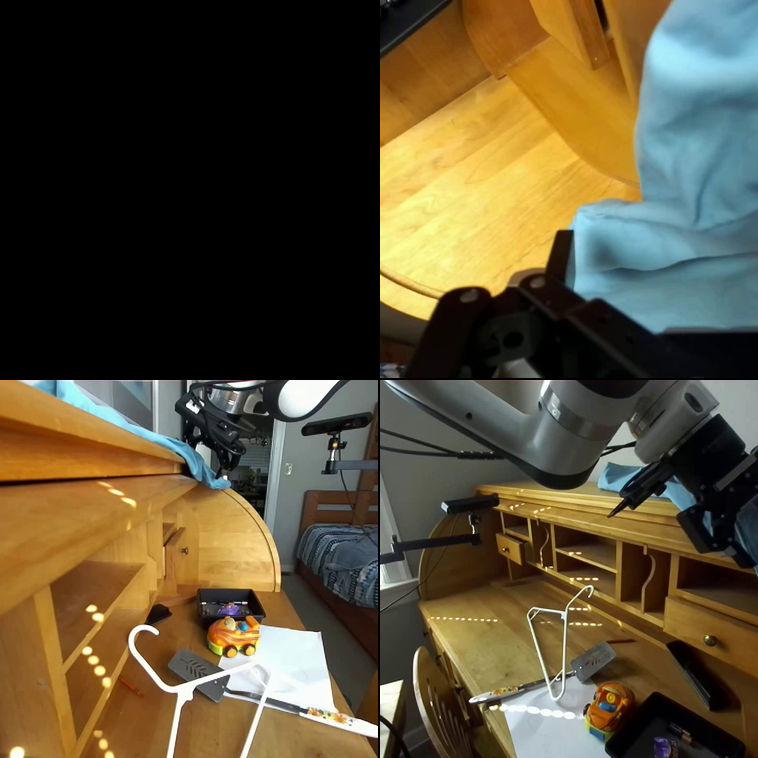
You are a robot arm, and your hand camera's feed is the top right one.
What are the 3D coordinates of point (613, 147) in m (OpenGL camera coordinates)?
(0.045, 0.041, -0.377)

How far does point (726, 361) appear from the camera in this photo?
8.1 centimetres

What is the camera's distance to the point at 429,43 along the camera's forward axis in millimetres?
456

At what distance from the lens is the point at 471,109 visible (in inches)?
19.37

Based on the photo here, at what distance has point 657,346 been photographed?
7.8 cm

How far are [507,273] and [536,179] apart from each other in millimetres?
101

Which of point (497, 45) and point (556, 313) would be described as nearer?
point (556, 313)

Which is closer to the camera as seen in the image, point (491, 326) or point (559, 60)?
point (491, 326)

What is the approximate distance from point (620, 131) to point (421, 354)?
1.048ft

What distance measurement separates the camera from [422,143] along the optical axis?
1.597 feet

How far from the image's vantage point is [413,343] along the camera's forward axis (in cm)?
198.9

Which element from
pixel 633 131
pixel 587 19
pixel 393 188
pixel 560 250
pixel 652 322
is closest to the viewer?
pixel 560 250

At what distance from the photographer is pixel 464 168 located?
1.441 ft

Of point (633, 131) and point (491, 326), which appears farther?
point (633, 131)

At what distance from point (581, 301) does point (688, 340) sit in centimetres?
2.8

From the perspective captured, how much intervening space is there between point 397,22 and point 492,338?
0.390 metres

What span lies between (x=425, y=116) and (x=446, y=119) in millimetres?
32

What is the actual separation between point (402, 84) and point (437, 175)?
11.9cm

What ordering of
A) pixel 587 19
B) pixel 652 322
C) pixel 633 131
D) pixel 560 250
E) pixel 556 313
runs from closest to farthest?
pixel 556 313 < pixel 560 250 < pixel 652 322 < pixel 587 19 < pixel 633 131

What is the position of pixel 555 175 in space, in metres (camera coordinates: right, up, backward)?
(-0.013, 0.013, -0.393)

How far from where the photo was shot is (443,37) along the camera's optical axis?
460 mm

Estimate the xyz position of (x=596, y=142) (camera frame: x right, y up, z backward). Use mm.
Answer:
(28, 47, -389)

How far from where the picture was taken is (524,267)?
34.6cm
